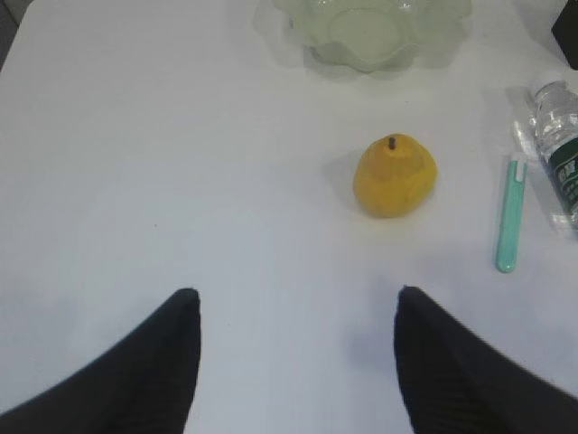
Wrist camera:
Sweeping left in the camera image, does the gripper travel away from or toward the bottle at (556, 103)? away from
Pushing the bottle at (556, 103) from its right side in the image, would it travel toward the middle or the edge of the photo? the middle
